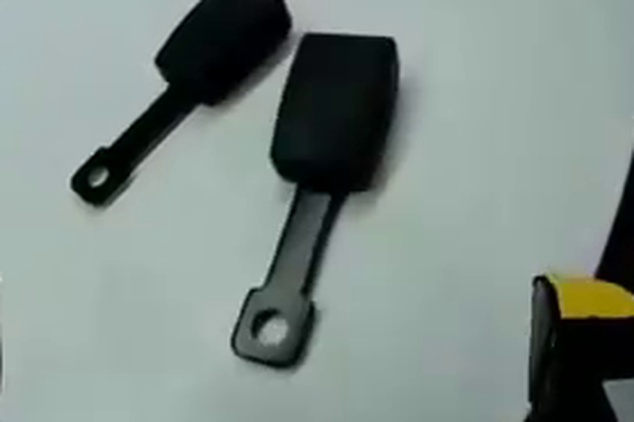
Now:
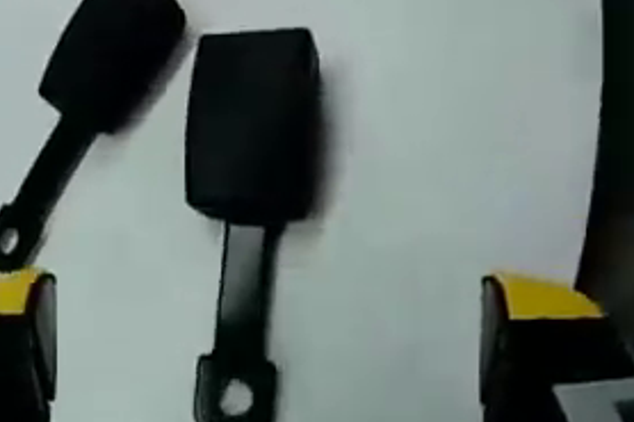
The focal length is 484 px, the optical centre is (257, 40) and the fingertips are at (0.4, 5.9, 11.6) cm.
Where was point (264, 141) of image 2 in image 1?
[345, 115]
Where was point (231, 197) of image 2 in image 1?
[311, 157]
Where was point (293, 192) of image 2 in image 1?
[361, 162]
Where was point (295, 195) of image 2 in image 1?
[362, 168]
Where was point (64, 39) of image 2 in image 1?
[183, 24]
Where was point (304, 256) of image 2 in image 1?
[360, 222]
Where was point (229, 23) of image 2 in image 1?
[327, 26]
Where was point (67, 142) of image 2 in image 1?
[169, 107]
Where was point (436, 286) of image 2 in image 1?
[473, 261]
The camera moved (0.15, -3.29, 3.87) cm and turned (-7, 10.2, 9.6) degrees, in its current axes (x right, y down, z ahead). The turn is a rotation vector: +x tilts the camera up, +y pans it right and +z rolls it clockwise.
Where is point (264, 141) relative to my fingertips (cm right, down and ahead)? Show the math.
Same point in image 1: (345, 115)
Lens distortion: small
Corrected for the turn = (345, 115) rotated by (7, -10.2, -9.6) degrees = (264, 46)
Shift in y = 46 - 141 = -95 px
Pixels from centre = 46 - 40 = 6 px
Depth = (focal length * move down - pixels from centre * move ahead) / shift = (484 * (-3.29) - 6 * 3.87) / (-95) = (-1592.36 - 23.22) / (-95) = -1615.58 / (-95) = 17.0 cm
Right of the camera = (x - centre x) * depth / focal length = (264 - 257) * 17.0 / 484 = 0.2 cm
Down from the camera = (y - centre y) * depth / focal length = (141 - 40) * 17.0 / 484 = 3.5 cm
Offset = (right, down, depth) - fingertips = (0.2, 3.5, 17.0) - (0.4, 5.9, 11.6) = (-0.2, -2.4, 5.4) cm
Would closing now pinch that exact spot? no
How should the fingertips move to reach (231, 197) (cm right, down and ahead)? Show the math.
Same point in image 1: (311, 157)
Lens distortion: small
Corrected for the turn = (311, 157) rotated by (7, -10.2, -9.6) degrees = (238, 92)
Shift in y = 92 - 197 = -105 px
Pixels from centre = 92 - 40 = 52 px
Depth = (focal length * move down - pixels from centre * move ahead) / shift = (484 * (-3.29) - 52 * 3.87) / (-105) = (-1592.36 - 201.24) / (-105) = -1793.6 / (-105) = 17.1 cm
Right of the camera ~ -1.0 cm
Down from the camera ~ 5.7 cm
Offset = (right, down, depth) - fingertips = (-1.0, 5.7, 17.1) - (0.4, 5.9, 11.6) = (-1.4, -0.2, 5.5) cm
Would closing now pinch that exact spot? no
